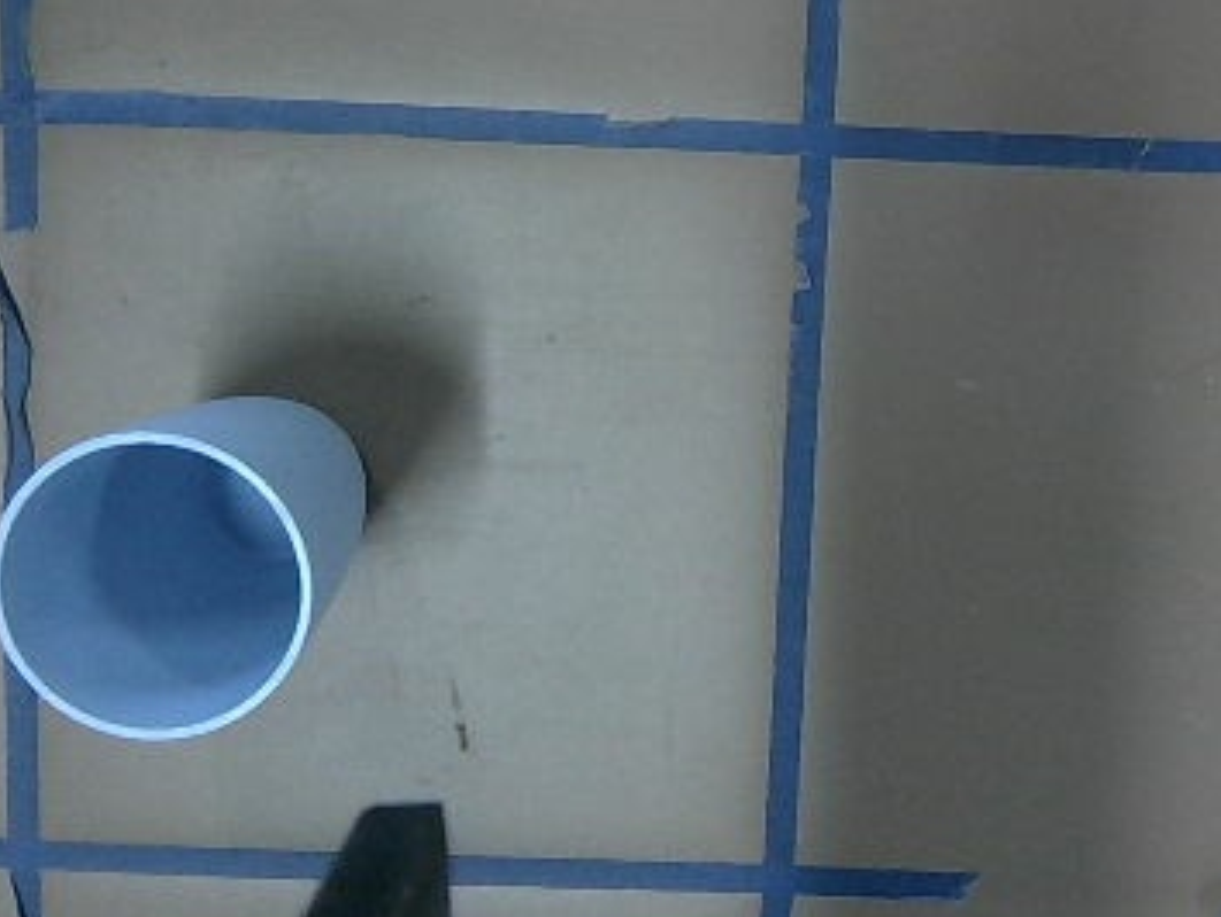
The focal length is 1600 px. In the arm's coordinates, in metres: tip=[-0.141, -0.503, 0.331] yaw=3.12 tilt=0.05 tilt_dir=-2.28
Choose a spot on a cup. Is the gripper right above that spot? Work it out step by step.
Cup: pixel (174, 556)
Going straight down, the gripper lands at: (813, 377)
Gap right in the image: about -0.190 m
Gap up in the image: about -0.045 m
Image right, in the arm's axes = (cos(yaw), sin(yaw)) = (cos(3.12), sin(3.12)) = (-1.000, 0.022)
Image up, in the arm's axes = (-sin(yaw), cos(yaw)) = (-0.022, -1.000)
Move = gap right * image right + gap up * image up = -0.190 * (-1.000, 0.022) + (-0.045) * (-0.022, -1.000) = (0.191, 0.041) m
Goal = tip + move = (-0.141, -0.503) + (0.191, 0.041) = (0.050, -0.462) m
Length of the move = sqrt(0.191^2 + 0.041^2) = 0.195 m
Lined up (within 0.02 m)? 0.195 >= 0.02, so no
